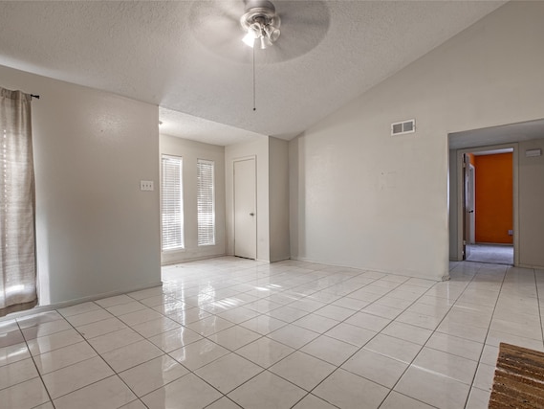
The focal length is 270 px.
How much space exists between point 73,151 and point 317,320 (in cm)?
345

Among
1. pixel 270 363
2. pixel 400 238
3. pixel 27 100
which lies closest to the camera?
pixel 270 363

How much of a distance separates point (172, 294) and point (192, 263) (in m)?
2.06

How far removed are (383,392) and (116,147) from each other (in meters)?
3.90

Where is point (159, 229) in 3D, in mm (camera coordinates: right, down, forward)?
(-1713, 377, 4104)

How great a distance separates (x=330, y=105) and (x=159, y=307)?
173 inches

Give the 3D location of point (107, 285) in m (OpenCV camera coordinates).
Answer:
(-2.17, 1.07, 3.55)

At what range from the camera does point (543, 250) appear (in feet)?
16.5

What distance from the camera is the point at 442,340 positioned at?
2.42 metres

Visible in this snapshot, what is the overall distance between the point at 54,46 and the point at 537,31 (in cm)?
577

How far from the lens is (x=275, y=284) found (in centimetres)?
419

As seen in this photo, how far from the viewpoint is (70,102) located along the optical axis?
3.25m

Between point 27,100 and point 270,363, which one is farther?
point 27,100

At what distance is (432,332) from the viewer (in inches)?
101

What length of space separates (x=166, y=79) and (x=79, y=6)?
3.92 feet

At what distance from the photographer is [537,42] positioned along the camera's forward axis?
364 cm

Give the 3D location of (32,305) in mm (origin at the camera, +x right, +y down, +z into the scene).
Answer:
(-2585, 1080, 2883)

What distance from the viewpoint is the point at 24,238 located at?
112 inches

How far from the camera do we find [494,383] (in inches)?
70.9

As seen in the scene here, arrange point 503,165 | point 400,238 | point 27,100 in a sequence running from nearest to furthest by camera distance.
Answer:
point 27,100
point 400,238
point 503,165

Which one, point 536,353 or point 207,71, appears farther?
point 207,71

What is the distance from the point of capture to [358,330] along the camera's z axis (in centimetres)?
260

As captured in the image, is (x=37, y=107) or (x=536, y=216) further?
(x=536, y=216)
